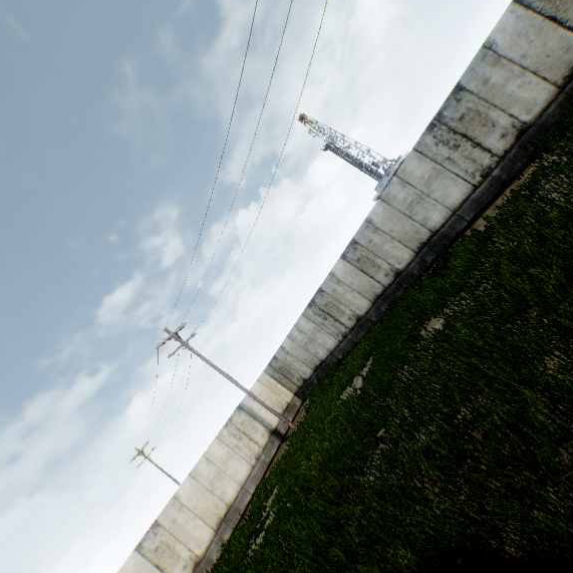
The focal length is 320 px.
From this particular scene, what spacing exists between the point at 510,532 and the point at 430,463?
177 centimetres

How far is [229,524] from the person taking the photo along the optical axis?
17470 mm

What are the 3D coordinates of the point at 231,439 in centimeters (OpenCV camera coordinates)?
(-336, 944, 2039)

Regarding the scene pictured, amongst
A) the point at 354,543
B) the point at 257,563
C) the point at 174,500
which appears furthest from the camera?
the point at 174,500

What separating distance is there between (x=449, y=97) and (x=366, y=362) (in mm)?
11008

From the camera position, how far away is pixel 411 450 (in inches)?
241

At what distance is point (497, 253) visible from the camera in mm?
8214

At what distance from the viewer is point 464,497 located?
4.53 meters

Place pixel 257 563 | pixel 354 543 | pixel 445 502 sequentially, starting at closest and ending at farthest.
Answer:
pixel 445 502
pixel 354 543
pixel 257 563

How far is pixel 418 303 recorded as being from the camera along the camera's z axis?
1194 cm

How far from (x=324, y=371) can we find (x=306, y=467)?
9866 mm

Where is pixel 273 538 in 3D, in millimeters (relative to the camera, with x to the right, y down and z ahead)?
(-379, 7985, 10485)

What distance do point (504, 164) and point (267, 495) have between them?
17072 mm

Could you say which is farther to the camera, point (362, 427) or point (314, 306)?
point (314, 306)

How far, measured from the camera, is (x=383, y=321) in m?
15.3

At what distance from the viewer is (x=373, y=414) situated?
877 centimetres

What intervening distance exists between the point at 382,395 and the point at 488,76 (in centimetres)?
1123

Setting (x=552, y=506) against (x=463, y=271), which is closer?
(x=552, y=506)

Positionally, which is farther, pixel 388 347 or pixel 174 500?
pixel 174 500

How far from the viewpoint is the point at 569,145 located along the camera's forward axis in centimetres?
844

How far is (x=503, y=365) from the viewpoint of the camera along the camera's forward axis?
5.11m

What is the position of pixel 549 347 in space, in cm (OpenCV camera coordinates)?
(376, 86, 449)

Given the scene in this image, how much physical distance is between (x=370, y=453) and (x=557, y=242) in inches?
250
